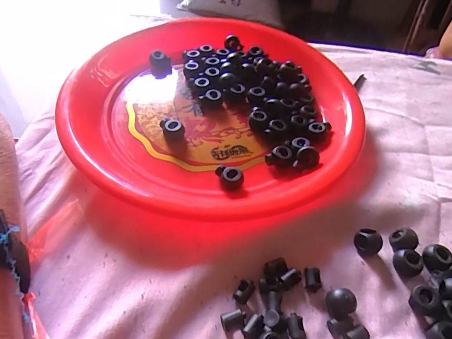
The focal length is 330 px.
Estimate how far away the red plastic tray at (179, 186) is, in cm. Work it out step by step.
Edge pixels: (54, 118), (364, 118)
Actual span: about 28.1 cm
Apparent span = 364 - 54 = 310 px
Distance = focal length * actual span / apparent span = 330 * 28.1 / 310 = 29.9 cm
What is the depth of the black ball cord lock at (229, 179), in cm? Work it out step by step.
Edge pixels: (215, 174), (243, 174)
Actual span: about 2.1 cm
Apparent span = 243 - 215 = 28 px
Distance = focal length * actual span / apparent span = 330 * 2.1 / 28 = 24.8 cm
